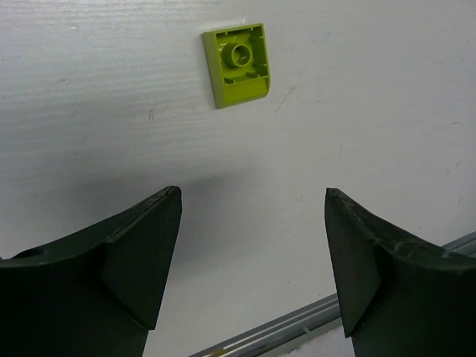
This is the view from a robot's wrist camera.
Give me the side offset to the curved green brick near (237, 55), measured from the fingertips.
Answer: Just about 1 cm to the left.
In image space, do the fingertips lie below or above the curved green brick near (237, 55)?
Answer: In the image, the fingertips are below the curved green brick near (237, 55).
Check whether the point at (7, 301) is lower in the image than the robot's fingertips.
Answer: Yes.
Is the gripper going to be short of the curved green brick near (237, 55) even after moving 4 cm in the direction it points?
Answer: Yes.
